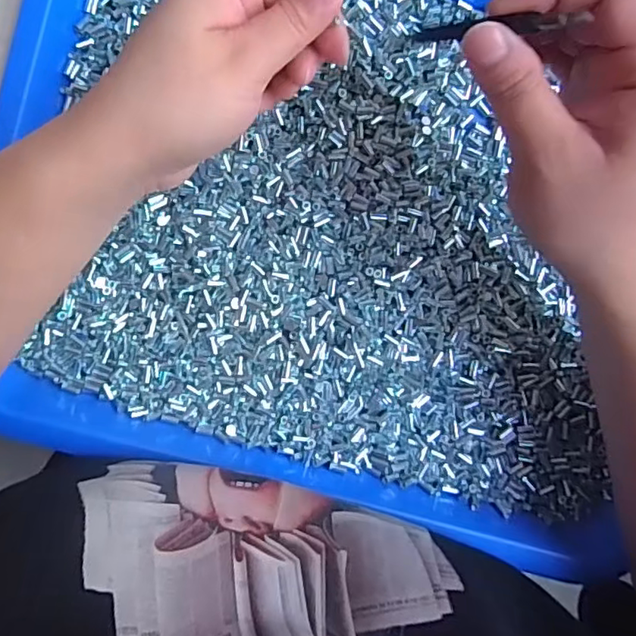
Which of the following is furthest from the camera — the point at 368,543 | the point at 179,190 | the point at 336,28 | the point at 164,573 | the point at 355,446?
the point at 355,446

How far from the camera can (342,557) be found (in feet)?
0.846

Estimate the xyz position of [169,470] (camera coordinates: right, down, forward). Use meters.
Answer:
(-0.069, 0.067, 0.266)

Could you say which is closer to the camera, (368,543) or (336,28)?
(336,28)

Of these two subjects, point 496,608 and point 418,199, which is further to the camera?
point 418,199

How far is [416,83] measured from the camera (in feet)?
0.932

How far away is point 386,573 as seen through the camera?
0.818 ft

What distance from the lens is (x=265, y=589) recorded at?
0.248 meters

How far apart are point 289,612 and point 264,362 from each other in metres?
0.112

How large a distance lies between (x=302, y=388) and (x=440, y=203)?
0.405ft

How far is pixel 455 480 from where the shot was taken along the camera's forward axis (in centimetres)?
32.7

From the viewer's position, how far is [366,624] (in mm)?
239

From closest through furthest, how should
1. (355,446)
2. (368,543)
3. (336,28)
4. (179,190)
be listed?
(336,28)
(368,543)
(179,190)
(355,446)

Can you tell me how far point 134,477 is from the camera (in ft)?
0.835

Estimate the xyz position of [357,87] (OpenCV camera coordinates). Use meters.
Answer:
(0.020, -0.122, 0.279)

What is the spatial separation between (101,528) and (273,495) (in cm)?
7.8

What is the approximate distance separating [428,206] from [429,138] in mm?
37

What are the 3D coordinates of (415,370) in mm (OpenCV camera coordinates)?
(50, 25, 302)

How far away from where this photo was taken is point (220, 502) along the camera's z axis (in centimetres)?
26.3

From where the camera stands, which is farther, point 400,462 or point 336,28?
point 400,462

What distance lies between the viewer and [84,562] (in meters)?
0.220

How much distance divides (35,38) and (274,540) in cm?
26.4

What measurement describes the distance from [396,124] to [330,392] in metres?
0.148
